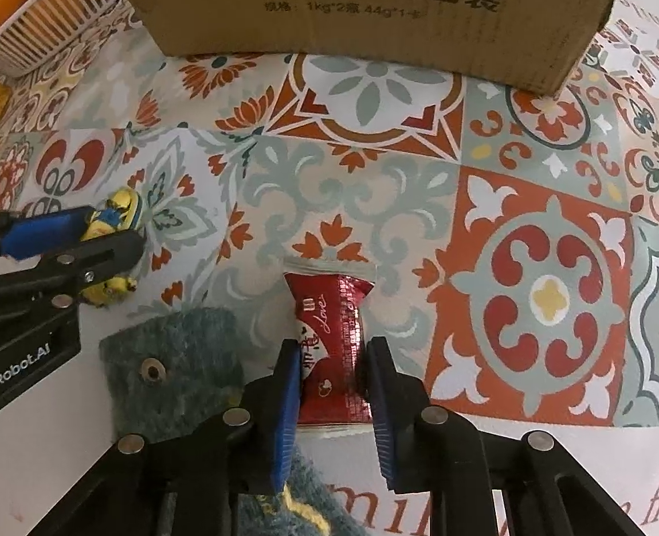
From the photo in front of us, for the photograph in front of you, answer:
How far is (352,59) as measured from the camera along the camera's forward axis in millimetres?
161

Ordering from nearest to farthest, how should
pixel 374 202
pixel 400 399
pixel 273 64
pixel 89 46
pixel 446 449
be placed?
1. pixel 446 449
2. pixel 400 399
3. pixel 374 202
4. pixel 273 64
5. pixel 89 46

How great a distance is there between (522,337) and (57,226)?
20.8 cm

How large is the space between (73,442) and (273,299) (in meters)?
0.14

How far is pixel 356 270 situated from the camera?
0.14m

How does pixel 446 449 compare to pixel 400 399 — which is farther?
pixel 400 399

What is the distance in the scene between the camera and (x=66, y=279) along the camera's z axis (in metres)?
0.10

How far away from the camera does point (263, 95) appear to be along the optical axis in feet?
0.53

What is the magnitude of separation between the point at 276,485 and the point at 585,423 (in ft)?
0.42

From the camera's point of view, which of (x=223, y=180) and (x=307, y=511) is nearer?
(x=307, y=511)

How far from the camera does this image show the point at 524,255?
0.13m

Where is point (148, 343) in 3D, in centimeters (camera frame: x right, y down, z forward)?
(-6.6, 2.8, 11.5)

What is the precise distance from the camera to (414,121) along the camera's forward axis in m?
0.15

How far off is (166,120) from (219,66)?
0.04m

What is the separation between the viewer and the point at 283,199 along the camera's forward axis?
0.15 metres

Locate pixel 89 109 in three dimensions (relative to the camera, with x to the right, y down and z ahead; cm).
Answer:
(-16.7, -10.8, 18.5)

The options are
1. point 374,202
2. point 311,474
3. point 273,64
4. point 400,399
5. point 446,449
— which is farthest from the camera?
point 273,64

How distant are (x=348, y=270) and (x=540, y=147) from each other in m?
0.11

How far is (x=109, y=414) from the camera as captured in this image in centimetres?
13.6

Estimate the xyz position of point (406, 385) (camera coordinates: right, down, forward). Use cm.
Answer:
(2.1, 3.3, 9.3)

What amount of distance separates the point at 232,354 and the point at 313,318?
3.1cm

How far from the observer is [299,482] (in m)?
0.10

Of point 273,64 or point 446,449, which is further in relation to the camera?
point 273,64
